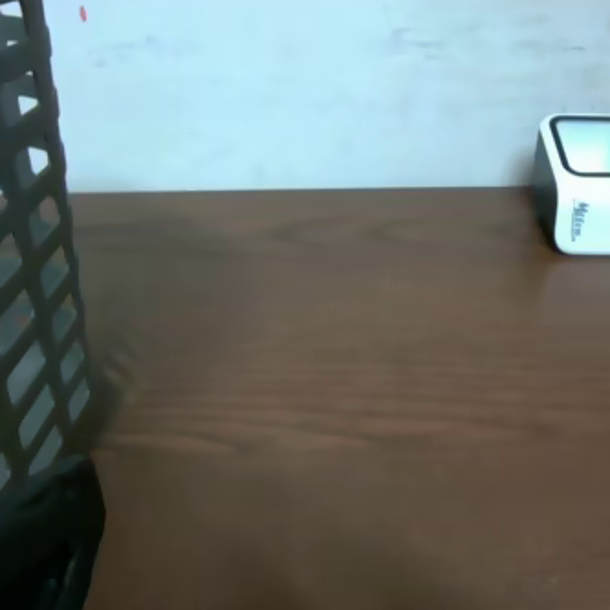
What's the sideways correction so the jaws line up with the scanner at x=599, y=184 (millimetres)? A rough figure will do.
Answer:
right by 175 millimetres
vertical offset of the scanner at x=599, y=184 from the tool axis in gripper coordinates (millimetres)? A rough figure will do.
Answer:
down by 69 millimetres
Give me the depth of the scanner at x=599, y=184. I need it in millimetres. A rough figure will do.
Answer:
483 millimetres
